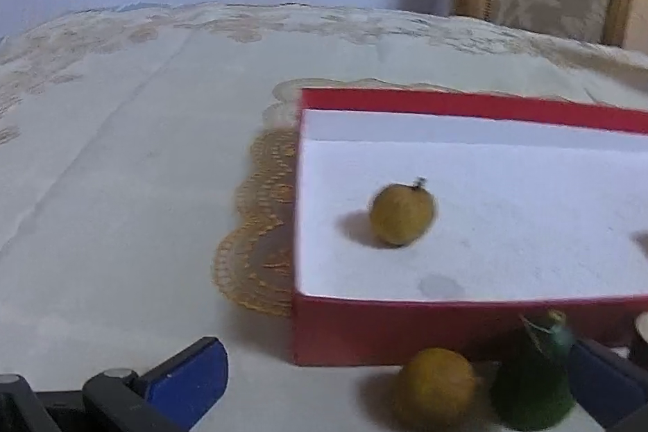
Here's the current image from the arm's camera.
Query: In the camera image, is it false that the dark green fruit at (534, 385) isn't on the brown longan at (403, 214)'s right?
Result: Yes
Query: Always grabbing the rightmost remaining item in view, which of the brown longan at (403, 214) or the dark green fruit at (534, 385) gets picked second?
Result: The brown longan
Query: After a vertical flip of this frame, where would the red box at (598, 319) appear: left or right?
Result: Right
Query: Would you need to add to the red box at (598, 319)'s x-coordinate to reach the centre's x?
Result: No
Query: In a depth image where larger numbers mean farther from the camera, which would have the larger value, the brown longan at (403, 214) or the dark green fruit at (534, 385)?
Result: The brown longan
